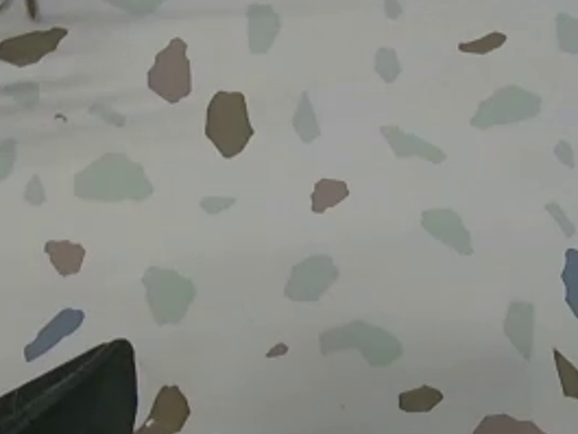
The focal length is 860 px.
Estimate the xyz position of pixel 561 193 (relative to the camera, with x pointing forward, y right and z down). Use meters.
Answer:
(0.220, 0.072, -0.006)

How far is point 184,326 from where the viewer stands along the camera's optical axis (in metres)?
0.209

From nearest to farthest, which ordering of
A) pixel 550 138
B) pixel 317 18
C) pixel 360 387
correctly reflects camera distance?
pixel 360 387, pixel 550 138, pixel 317 18

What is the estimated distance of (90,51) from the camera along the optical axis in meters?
0.246

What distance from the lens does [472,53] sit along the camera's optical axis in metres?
0.241

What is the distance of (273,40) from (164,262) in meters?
0.073

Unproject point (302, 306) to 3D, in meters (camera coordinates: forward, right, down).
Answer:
(0.209, 0.004, 0.022)

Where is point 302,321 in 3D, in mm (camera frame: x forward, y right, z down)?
(207, 3, 25)

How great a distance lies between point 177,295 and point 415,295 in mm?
58

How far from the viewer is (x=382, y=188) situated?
0.731 feet

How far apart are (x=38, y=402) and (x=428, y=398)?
0.105 metres

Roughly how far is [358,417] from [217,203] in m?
0.066

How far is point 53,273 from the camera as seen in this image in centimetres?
21.6

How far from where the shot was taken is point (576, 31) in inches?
9.58

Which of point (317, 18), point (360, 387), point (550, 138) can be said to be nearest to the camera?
point (360, 387)

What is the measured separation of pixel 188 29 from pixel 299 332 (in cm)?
9.6

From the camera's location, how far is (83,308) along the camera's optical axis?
212mm

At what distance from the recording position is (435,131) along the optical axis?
0.230m

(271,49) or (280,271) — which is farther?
(271,49)

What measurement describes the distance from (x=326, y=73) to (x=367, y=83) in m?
0.012

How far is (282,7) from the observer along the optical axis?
251 millimetres

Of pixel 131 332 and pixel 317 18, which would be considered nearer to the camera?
pixel 131 332

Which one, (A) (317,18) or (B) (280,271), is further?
(A) (317,18)
